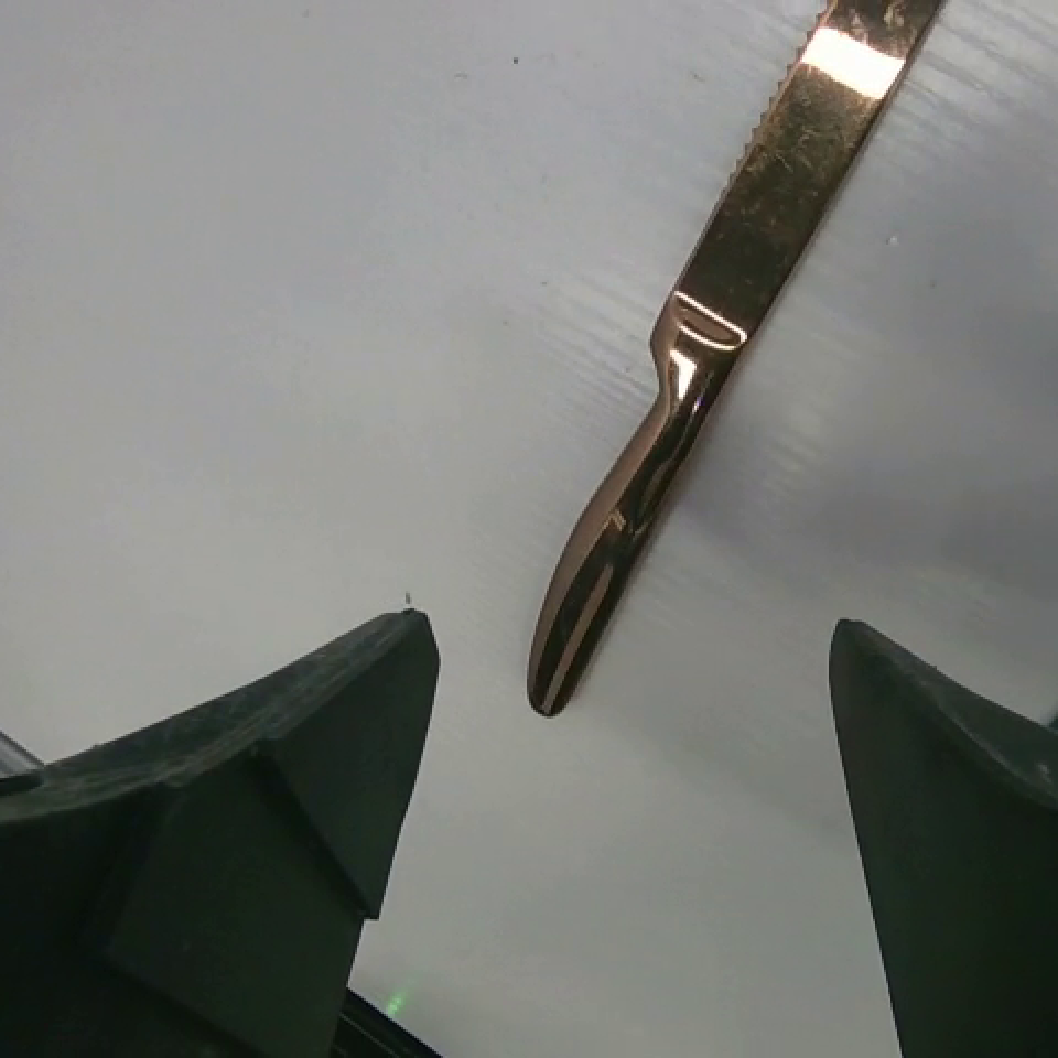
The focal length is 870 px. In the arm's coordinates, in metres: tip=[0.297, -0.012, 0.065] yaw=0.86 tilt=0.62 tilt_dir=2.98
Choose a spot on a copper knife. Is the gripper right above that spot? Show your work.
Copper knife: at (836, 89)
Spot straight below the gripper: (718, 529)
Error right in the picture ~ 0.021 m
Error up in the picture ~ 0.089 m
Picture right, in the arm's axes = (cos(yaw), sin(yaw)) = (cos(0.86), sin(0.86)) = (0.652, 0.758)
Picture up, in the arm's axes = (-sin(yaw), cos(yaw)) = (-0.758, 0.652)
Move = error right * picture right + error up * picture up = 0.021 * (0.652, 0.758) + 0.089 * (-0.758, 0.652) = (-0.054, 0.074) m
Target = tip + move = (0.297, -0.012) + (-0.054, 0.074) = (0.243, 0.062) m
Distance to move = sqrt((-0.054)**2 + 0.074**2) = 0.092 m
Lined up (within 0.02 m)? 0.092 >= 0.02, so no
